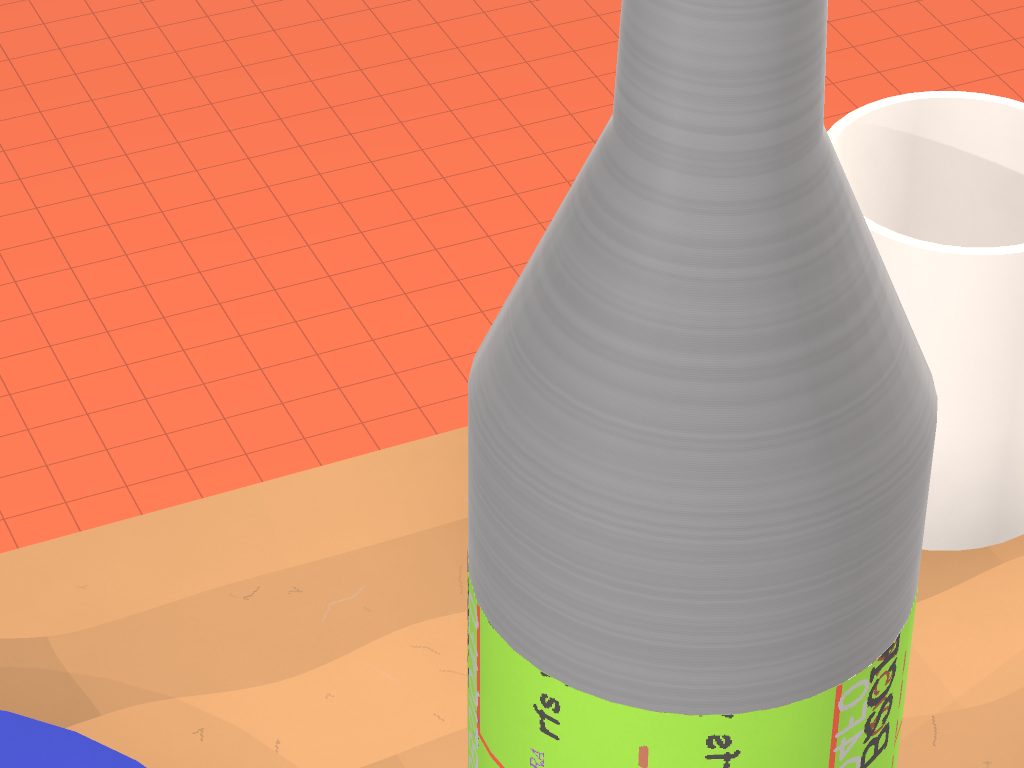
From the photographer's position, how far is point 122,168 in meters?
2.505

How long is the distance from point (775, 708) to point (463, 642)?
0.783 feet

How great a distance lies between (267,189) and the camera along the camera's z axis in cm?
248.3

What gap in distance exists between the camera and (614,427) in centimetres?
46.4

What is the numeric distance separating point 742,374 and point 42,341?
190.1 centimetres

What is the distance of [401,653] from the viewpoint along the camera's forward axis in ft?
2.356

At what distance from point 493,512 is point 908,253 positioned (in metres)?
0.236

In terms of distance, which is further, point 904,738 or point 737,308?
point 904,738

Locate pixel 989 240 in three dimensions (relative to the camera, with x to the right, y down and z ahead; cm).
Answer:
(12.0, -3.6, 76.9)

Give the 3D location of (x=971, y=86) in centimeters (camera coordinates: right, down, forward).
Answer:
(39.3, -25.4, 261.5)

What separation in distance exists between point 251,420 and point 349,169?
336 millimetres

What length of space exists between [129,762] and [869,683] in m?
0.224

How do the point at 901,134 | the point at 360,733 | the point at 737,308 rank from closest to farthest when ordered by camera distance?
the point at 737,308, the point at 360,733, the point at 901,134

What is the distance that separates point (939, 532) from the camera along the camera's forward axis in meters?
0.745

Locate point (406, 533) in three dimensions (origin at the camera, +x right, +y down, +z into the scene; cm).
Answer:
(-2.6, 3.7, 75.2)

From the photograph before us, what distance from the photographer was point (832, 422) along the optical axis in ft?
1.529

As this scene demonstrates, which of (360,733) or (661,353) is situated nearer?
(661,353)

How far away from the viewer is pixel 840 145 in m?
0.737

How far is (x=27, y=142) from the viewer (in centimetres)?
253.5

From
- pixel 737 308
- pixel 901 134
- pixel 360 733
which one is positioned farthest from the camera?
pixel 901 134

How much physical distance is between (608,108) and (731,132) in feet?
7.041

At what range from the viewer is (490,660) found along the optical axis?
50.8 centimetres
